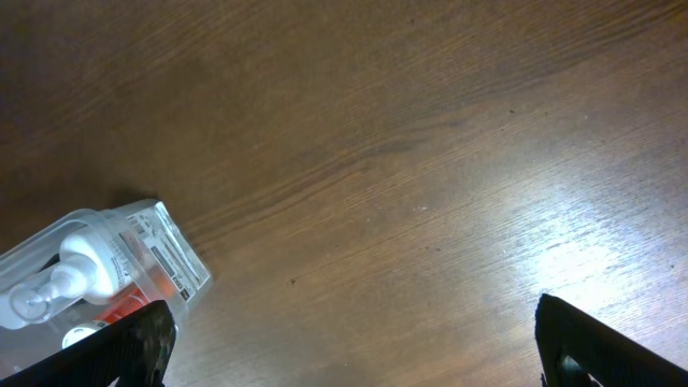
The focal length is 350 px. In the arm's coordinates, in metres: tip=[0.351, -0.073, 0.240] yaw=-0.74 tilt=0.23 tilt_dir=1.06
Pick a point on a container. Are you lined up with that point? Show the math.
Container: at (125, 241)
Going straight down, the gripper lands at: (355, 176)
Error right in the image ≈ -0.181 m
Error up in the image ≈ -0.042 m
Image right, in the arm's axes = (cos(yaw), sin(yaw)) = (cos(-0.74), sin(-0.74)) = (0.738, -0.674)
Image up, in the arm's axes = (-sin(yaw), cos(yaw)) = (0.674, 0.738)
Move = error right * image right + error up * image up = -0.181 * (0.738, -0.674) + (-0.042) * (0.674, 0.738) = (-0.162, 0.091) m
Target = tip + move = (0.351, -0.073) + (-0.162, 0.091) = (0.189, 0.018) m
Length of the move = sqrt((-0.162)^2 + 0.091^2) = 0.186 m
Lined up (within 0.02 m)? 0.186 >= 0.02, so no
